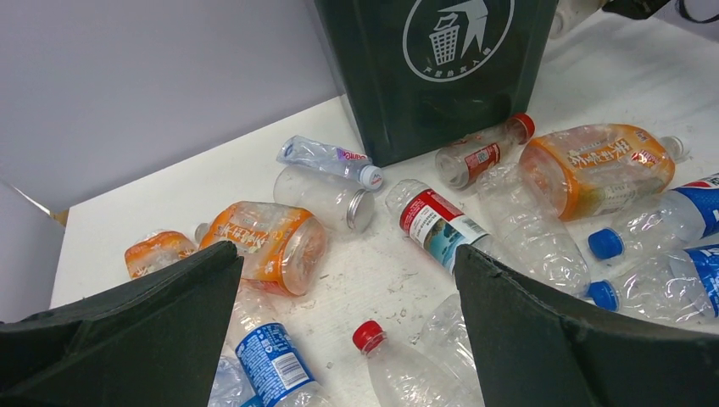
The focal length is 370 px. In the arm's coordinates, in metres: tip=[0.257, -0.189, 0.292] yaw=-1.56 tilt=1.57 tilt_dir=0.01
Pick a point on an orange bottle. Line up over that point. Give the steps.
Orange bottle: at (275, 232)
Where the gripper would land: (400, 389)
Offset right in the image ≈ -0.138 m
Offset up in the image ≈ 0.176 m
Image right, in the arm's axes = (cos(yaw), sin(yaw)) = (cos(-1.56), sin(-1.56)) = (0.011, -1.000)
Image up, in the arm's axes = (-sin(yaw), cos(yaw)) = (1.000, 0.011)
Move = offset right × image right + offset up × image up = -0.138 × (0.011, -1.000) + 0.176 × (1.000, 0.011) = (0.174, 0.140) m
New position = tip + move = (0.257, -0.189) + (0.174, 0.140) = (0.431, -0.049) m
Length of the move = √(0.174² + 0.140²) = 0.223 m
Lined up already (within 0.02 m)? 0.223 ≥ 0.02, so no
